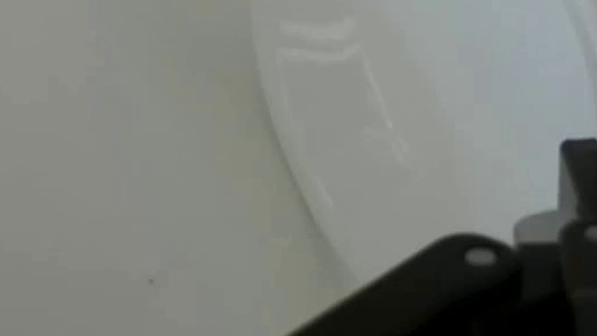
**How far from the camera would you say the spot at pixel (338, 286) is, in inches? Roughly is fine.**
12

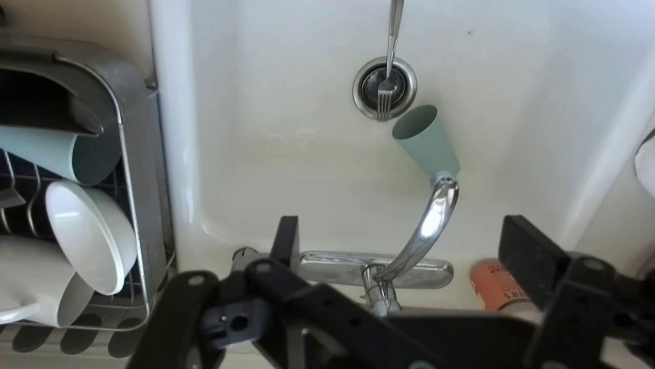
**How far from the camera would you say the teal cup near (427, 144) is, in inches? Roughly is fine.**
25

